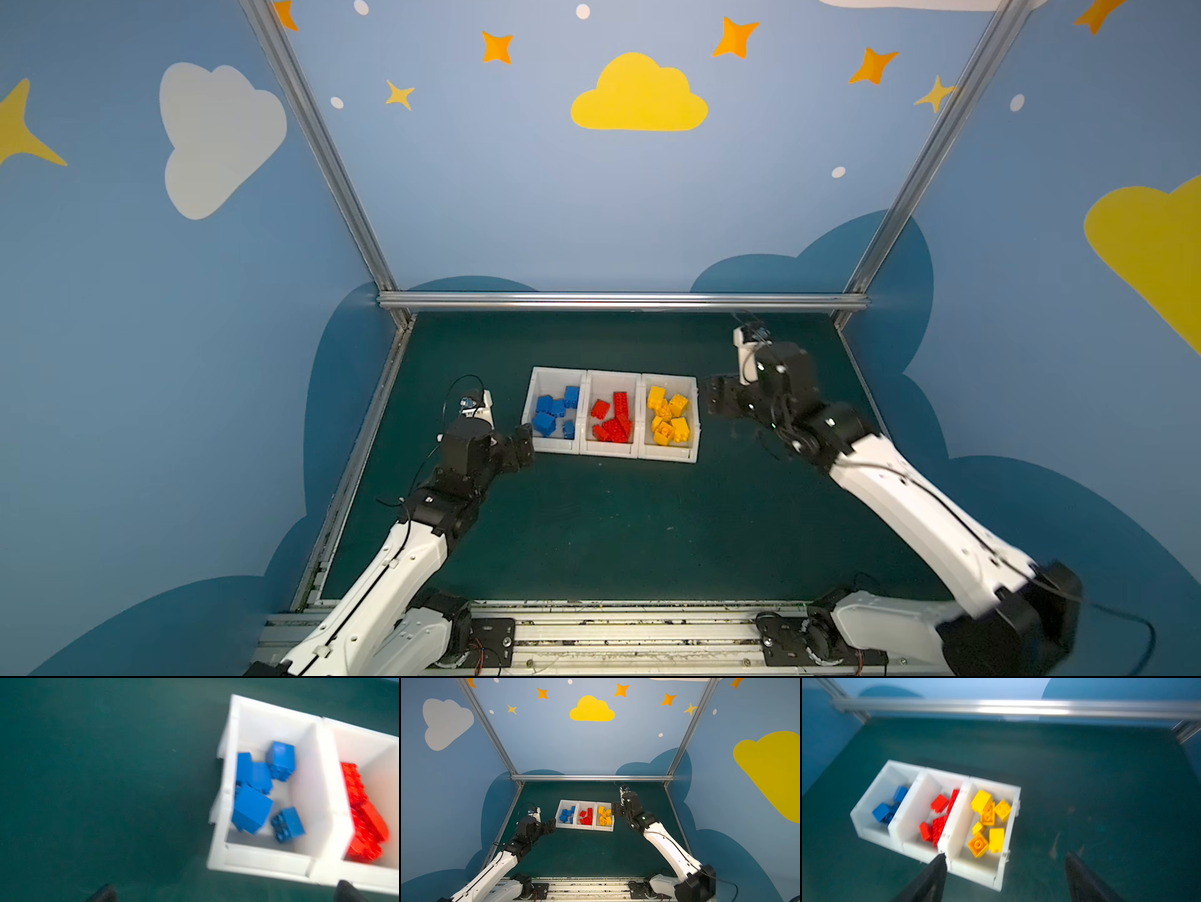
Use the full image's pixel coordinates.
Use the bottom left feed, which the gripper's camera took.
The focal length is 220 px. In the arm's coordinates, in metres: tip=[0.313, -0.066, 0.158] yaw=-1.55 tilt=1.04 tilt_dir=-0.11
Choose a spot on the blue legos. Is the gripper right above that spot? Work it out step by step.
Blue legos: pixel (253, 808)
Going straight down, the gripper lands at: (189, 896)
Error right in the picture ≈ 0.054 m
Error up in the picture ≈ 0.071 m
Picture right, in the arm's axes = (cos(yaw), sin(yaw)) = (cos(-1.55), sin(-1.55)) = (0.021, -1.000)
Picture up, in the arm's axes = (-sin(yaw), cos(yaw)) = (1.000, 0.021)
Move = error right × picture right + error up × picture up = 0.054 × (0.021, -1.000) + 0.071 × (1.000, 0.021) = (0.072, -0.053) m
Goal = tip + move = (0.313, -0.066) + (0.072, -0.053) = (0.385, -0.119) m
Length of the move = √(0.072² + (-0.053)²) = 0.089 m
Lined up (within 0.02 m)? 0.089 ≥ 0.02, so no
